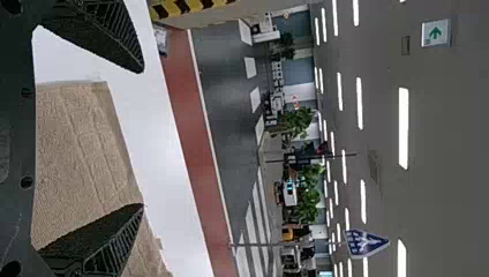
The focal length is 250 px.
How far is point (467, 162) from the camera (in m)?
2.461
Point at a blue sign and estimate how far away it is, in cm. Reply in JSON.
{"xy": [365, 244], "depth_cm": 300.3}
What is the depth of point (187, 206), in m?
0.548
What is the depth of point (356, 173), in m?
7.208
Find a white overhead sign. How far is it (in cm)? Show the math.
Position in the image: (426, 29)
Opposite edges: (434, 21), (437, 45)
Apparent size = √((437 − 434)² + (45 − 21)²) = 24 px
Physical size ≈ 23.5 cm
Depth = focal length × physical size ÷ apparent size = 250 × 23.5 ÷ 24 = 244.8 cm
